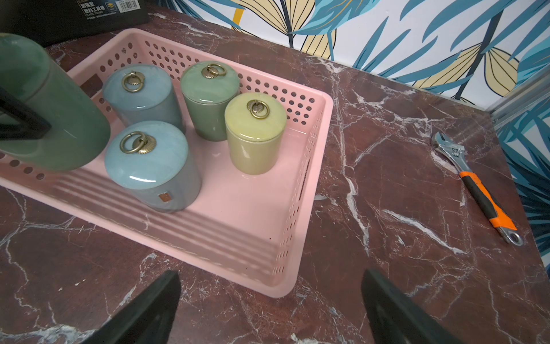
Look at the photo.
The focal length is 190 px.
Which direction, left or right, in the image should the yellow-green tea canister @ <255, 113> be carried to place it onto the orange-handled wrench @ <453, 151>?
right

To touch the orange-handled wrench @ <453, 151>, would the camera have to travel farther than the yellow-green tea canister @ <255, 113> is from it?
yes

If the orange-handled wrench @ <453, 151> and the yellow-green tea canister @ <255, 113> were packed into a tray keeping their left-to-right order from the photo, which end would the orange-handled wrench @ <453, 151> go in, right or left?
right

